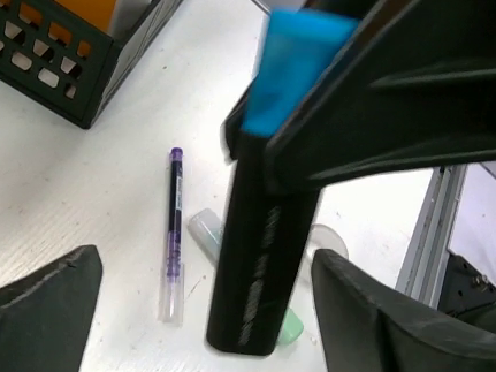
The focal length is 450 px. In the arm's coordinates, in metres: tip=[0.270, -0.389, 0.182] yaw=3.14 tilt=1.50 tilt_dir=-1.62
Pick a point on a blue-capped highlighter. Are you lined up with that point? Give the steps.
Blue-capped highlighter: pixel (266, 226)
Where the gripper would land if lowered straight down: (204, 257)
Error right in the picture ≈ 0.005 m
Error up in the picture ≈ -0.002 m
Picture right, in the arm's axes = (cos(yaw), sin(yaw)) = (cos(3.14), sin(3.14)) = (-1.000, 0.002)
Picture up, in the arm's axes = (-sin(yaw), cos(yaw)) = (-0.002, -1.000)
Move = error right × picture right + error up × picture up = 0.005 × (-1.000, 0.002) + (-0.002) × (-0.002, -1.000) = (-0.005, 0.002) m
Target = tip + move = (0.270, -0.389) + (-0.005, 0.002) = (0.265, -0.387) m
Distance to move = √((-0.005)² + 0.002²) = 0.005 m
Lined up (within 0.02 m)? 0.005 < 0.02, so yes
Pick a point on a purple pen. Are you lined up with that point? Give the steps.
Purple pen: pixel (172, 303)
Where the gripper would land if lowered straight down: (204, 257)
Error right in the picture ≈ 0.051 m, after correcting for the viewing angle (in raw pixels, the point is left of the landing spot)
Error up in the picture ≈ 0.050 m, after correcting for the viewing angle (in raw pixels, the point is below the landing spot)
Picture right, in the arm's axes = (cos(yaw), sin(yaw)) = (cos(3.14), sin(3.14)) = (-1.000, 0.002)
Picture up, in the arm's axes = (-sin(yaw), cos(yaw)) = (-0.002, -1.000)
Move = error right × picture right + error up × picture up = 0.051 × (-1.000, 0.002) + 0.050 × (-0.002, -1.000) = (-0.051, -0.050) m
Target = tip + move = (0.270, -0.389) + (-0.051, -0.050) = (0.219, -0.439) m
Distance to move = √((-0.051)² + (-0.050)²) = 0.071 m
Lined up (within 0.02 m)? 0.071 ≥ 0.02, so no
